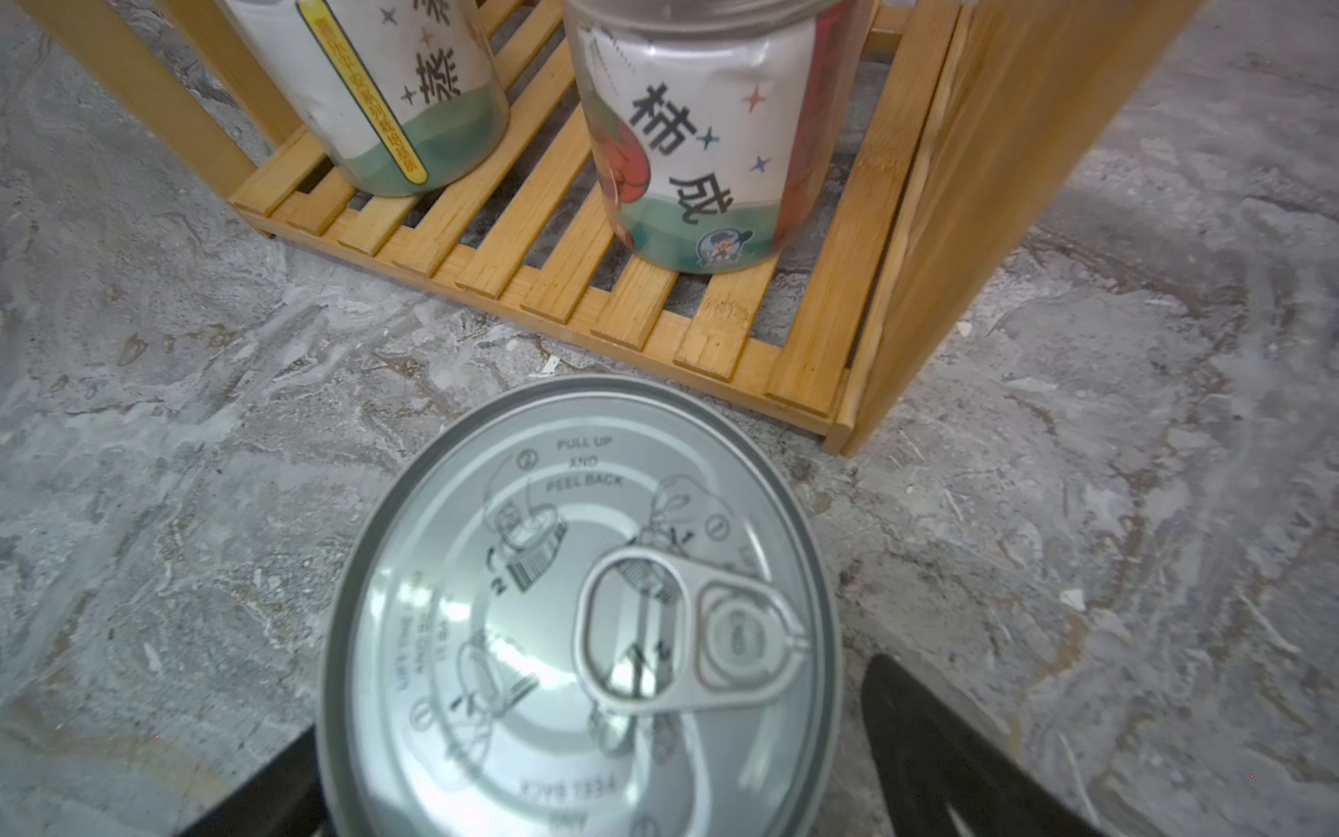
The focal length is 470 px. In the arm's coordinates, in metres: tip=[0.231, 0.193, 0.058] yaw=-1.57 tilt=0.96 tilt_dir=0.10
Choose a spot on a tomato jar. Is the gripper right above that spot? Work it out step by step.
Tomato jar: pixel (713, 85)
Spot straight below the gripper: (645, 679)
Gap right in the picture ≈ 0.021 m
Gap up in the picture ≈ 0.117 m
Picture right, in the arm's axes = (cos(yaw), sin(yaw)) = (cos(-1.57), sin(-1.57)) = (0.001, -1.000)
Picture up, in the arm's axes = (-sin(yaw), cos(yaw)) = (1.000, 0.001)
Move = gap right × picture right + gap up × picture up = 0.021 × (0.001, -1.000) + 0.117 × (1.000, 0.001) = (0.117, -0.021) m
New position = tip + move = (0.231, 0.193) + (0.117, -0.021) = (0.348, 0.172) m
Distance to move = √(0.117² + (-0.021)²) = 0.119 m
Lined up (within 0.02 m)? 0.119 ≥ 0.02, so no
